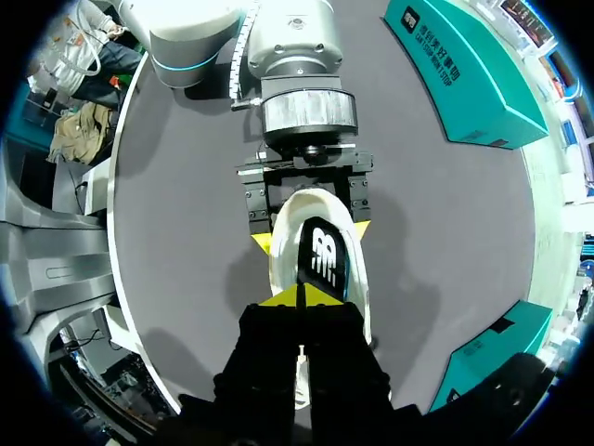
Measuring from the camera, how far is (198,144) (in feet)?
0.822

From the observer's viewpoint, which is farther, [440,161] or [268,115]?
[440,161]

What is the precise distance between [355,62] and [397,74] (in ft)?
0.266

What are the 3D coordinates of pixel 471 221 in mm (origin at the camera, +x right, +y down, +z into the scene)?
(286, 13, 240)

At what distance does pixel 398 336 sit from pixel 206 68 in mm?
475

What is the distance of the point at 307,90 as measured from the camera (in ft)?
0.310

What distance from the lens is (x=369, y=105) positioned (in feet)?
0.829

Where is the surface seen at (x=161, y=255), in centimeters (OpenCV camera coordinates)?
(-21.3, 6.3, 24.2)

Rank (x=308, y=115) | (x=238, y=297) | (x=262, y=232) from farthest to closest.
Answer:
1. (x=238, y=297)
2. (x=262, y=232)
3. (x=308, y=115)

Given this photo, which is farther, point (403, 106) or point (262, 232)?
point (403, 106)

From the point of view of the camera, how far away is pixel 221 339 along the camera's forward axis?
0.233 metres

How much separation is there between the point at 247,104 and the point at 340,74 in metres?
0.189

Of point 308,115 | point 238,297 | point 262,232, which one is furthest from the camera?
point 238,297

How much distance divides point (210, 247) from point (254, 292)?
0.274 feet

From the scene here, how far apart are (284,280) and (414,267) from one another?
0.621ft

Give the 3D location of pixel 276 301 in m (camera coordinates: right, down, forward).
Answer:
(-0.013, 0.045, 0.094)

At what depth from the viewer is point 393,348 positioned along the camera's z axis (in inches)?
9.01

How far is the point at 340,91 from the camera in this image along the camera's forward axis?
99 mm

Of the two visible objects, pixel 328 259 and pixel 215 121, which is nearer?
pixel 328 259

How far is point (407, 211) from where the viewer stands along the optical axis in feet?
0.795

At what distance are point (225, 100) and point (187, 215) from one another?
0.183m

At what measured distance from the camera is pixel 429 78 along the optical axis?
238mm

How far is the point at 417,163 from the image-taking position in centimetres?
24.7
